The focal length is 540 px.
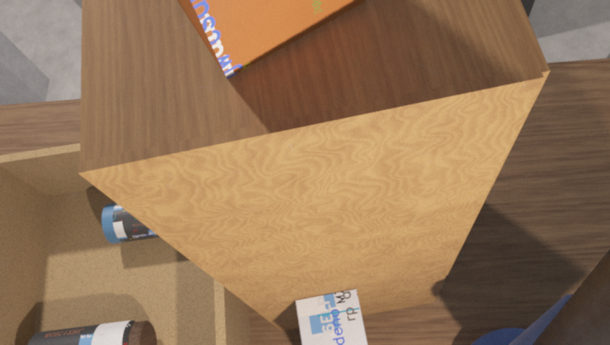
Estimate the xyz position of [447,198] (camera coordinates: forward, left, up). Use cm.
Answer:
(32.5, -8.5, -1.5)

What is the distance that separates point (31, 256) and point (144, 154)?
1.999 feet

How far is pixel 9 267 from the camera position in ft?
2.256

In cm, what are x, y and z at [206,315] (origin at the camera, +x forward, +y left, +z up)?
(69.7, 12.7, -18.4)

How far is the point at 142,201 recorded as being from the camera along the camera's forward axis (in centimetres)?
25.9

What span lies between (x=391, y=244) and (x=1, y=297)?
0.520 m

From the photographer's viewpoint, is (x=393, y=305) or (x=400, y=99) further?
(x=393, y=305)

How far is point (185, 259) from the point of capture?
28.76 inches

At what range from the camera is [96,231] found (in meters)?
0.763

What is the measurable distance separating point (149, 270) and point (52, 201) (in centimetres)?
19.3

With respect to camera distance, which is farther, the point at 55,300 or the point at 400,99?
the point at 55,300

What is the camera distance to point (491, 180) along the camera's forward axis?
0.311 metres

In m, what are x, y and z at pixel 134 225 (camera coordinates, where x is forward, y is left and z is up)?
(0.705, 0.221, -0.069)

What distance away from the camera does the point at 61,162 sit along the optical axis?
0.706 meters

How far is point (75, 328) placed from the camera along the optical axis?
66.3 cm

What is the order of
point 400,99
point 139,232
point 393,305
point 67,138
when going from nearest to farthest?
point 400,99, point 393,305, point 139,232, point 67,138

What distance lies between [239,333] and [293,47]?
0.465 m

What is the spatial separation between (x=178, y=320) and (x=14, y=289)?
0.691 feet

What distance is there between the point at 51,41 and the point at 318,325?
200.6cm

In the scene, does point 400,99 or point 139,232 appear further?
point 139,232

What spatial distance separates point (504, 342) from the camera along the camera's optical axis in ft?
2.000

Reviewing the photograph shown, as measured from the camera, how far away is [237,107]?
0.745 feet

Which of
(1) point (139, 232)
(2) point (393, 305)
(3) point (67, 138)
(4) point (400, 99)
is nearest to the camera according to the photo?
(4) point (400, 99)
